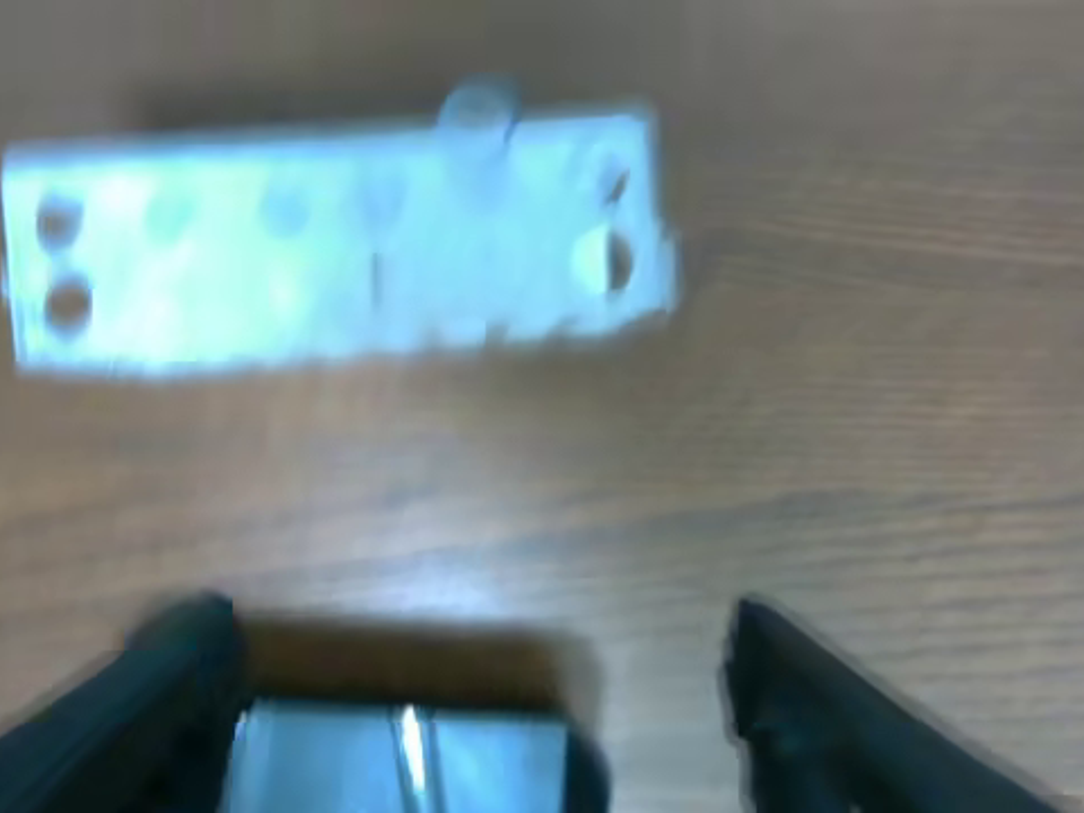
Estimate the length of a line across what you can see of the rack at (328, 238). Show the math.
Physical size: about 18.3 cm
Edge pixels: (3, 263), (655, 199)
Size in pixels = sqrt((655 - 3)^2 + (263 - 199)^2) = 655 px
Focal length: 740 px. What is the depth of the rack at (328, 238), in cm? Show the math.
Distance = focal length * physical size / size in pixels = 740 * 18.3 / 655 = 20.7 cm
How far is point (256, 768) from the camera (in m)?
0.287
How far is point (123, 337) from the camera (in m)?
0.208
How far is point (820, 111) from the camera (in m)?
0.298
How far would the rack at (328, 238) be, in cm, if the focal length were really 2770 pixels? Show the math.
Distance = focal length * physical size / size in pixels = 2770 * 18.3 / 655 = 77.4 cm
